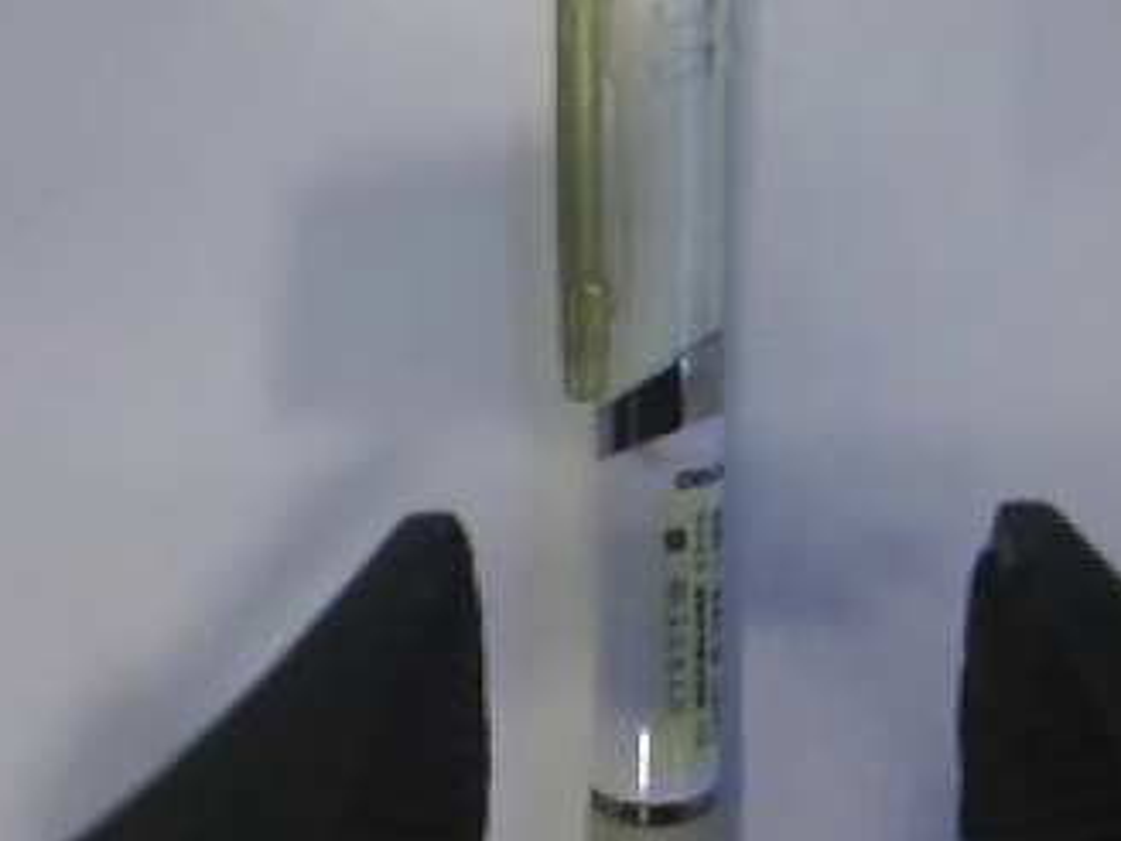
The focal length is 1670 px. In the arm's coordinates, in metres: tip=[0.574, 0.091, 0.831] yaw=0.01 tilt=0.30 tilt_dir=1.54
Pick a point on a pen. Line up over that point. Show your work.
Pen: pixel (668, 446)
Spot straight below the gripper: (704, 451)
Gap right in the picture ≈ -0.003 m
Gap up in the picture ≈ 0.000 m
Picture right, in the arm's axes = (cos(yaw), sin(yaw)) = (cos(0.01), sin(0.01)) = (1.000, 0.010)
Picture up, in the arm's axes = (-sin(yaw), cos(yaw)) = (-0.010, 1.000)
Move = gap right × picture right + gap up × picture up = -0.003 × (1.000, 0.010) + 0.000 × (-0.010, 1.000) = (-0.003, 0.000) m
Target = tip + move = (0.574, 0.091) + (-0.003, 0.000) = (0.571, 0.091) m
Distance to move = √((-0.003)² + 0.000²) = 0.003 m
Already lined up (within 0.02 m)? 0.003 < 0.02, so yes
